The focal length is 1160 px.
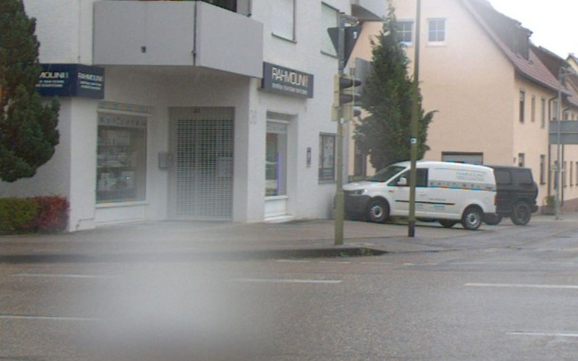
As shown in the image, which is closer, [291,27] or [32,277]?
[32,277]

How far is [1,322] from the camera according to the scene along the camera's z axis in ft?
36.7

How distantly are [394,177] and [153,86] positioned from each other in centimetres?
866

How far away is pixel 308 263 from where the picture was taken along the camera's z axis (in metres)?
18.0

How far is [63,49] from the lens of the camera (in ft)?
76.5

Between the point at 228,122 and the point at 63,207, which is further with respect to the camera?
the point at 228,122

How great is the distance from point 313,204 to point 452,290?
62.0 ft

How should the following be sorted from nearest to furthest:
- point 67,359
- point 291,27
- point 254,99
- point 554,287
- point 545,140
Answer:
point 67,359 → point 554,287 → point 254,99 → point 291,27 → point 545,140

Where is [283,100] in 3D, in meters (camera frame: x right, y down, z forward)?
(-0.12, -1.90, 29.15)

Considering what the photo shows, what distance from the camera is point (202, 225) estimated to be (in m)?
25.8

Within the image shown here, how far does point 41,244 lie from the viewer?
19920 mm

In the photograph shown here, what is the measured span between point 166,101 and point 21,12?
6.18 metres

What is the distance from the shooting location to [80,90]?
23.1 m

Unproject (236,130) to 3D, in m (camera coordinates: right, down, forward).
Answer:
(-1.20, -1.09, 27.13)

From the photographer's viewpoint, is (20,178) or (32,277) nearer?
(32,277)

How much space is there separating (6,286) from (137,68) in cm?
1204

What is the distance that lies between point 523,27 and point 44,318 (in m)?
49.1

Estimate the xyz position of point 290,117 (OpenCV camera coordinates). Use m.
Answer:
(0.06, -1.57, 30.53)

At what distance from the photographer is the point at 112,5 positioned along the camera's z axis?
2385 cm

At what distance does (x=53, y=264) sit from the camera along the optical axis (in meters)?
17.7

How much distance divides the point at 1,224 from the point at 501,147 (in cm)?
3292

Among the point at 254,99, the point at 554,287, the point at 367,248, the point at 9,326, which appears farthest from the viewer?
the point at 254,99

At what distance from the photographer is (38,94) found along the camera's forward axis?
21642 mm
